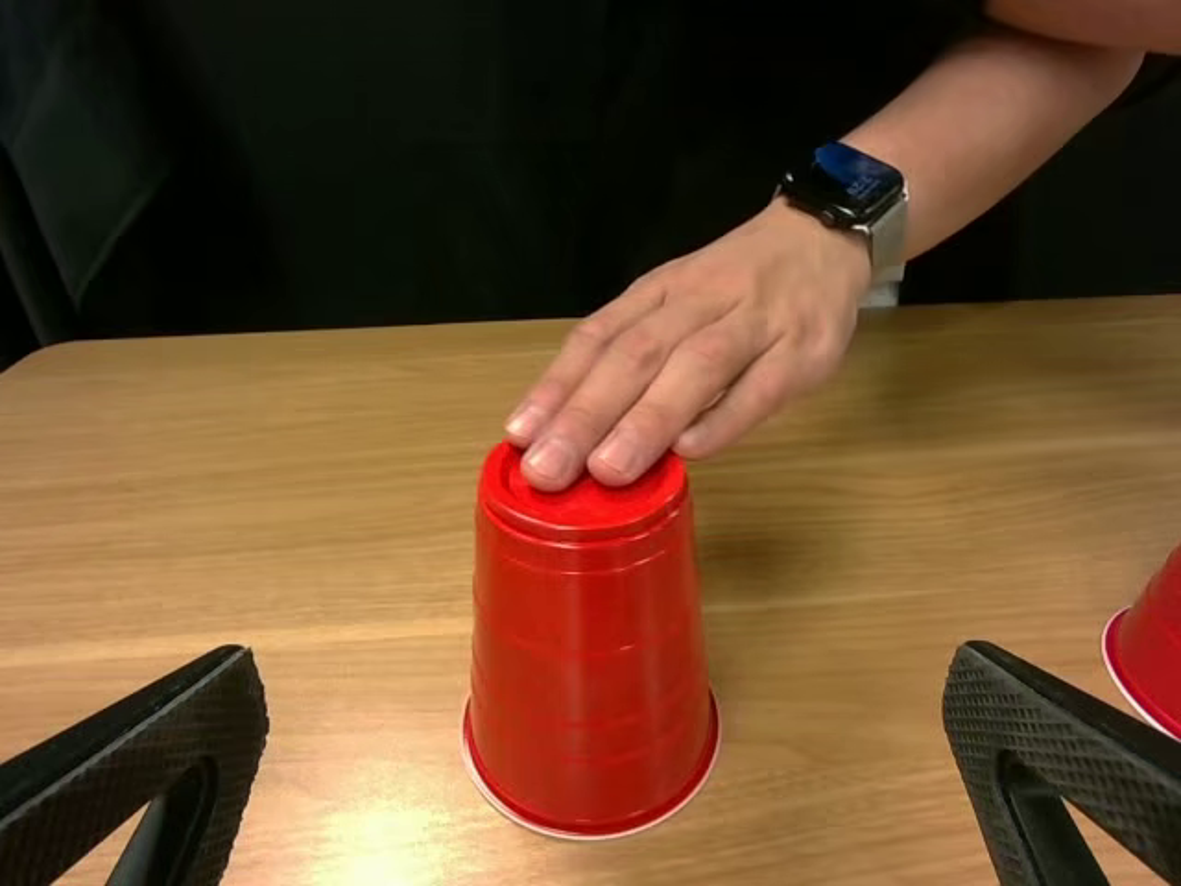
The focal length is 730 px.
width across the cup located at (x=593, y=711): 7.4 centimetres
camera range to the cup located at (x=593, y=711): 21.1 centimetres
